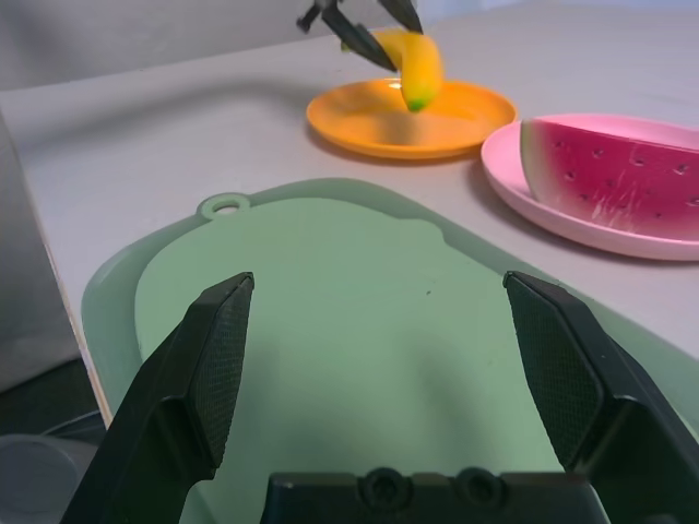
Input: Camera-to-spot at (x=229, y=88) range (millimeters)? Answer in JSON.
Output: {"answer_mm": 544}
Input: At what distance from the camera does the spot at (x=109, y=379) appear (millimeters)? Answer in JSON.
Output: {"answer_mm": 204}
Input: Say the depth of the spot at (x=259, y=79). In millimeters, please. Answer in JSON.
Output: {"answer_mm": 569}
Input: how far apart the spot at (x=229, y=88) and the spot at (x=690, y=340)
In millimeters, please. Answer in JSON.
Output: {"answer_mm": 529}
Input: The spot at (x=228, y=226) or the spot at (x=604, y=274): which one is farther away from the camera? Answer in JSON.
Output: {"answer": "spot at (x=228, y=226)"}
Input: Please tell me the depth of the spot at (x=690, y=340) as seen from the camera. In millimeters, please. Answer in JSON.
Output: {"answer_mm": 208}
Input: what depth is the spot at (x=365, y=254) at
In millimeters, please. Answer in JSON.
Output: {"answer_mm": 274}
